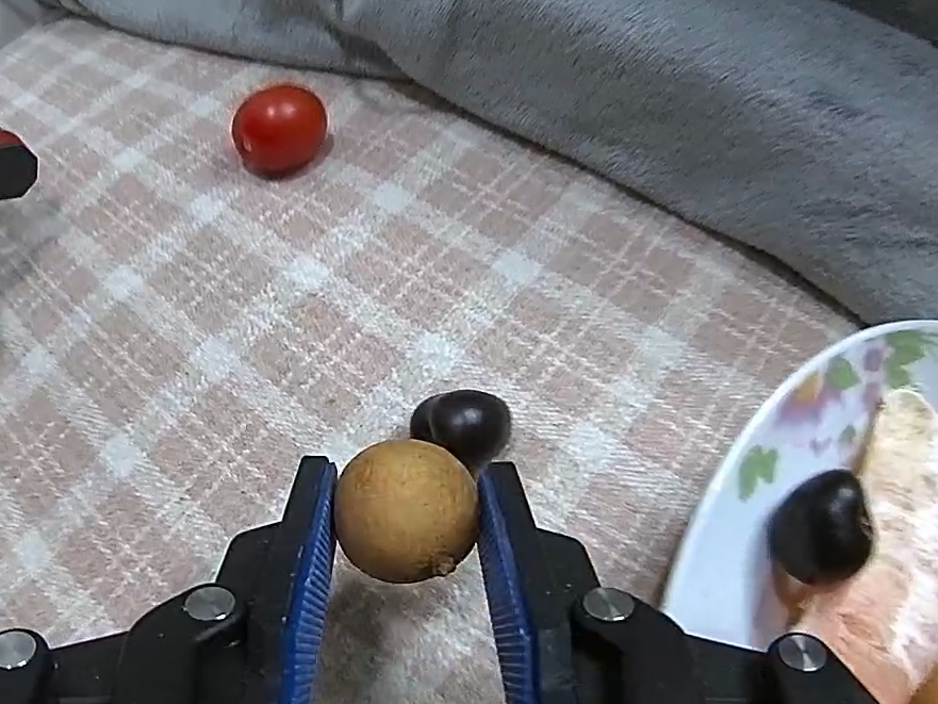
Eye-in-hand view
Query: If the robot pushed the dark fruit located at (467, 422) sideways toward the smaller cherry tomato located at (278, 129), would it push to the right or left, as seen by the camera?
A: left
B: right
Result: A
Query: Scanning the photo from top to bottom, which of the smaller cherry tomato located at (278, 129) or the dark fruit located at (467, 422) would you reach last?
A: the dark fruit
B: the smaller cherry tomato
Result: A
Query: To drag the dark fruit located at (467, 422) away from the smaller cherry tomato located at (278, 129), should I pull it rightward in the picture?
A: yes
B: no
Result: A
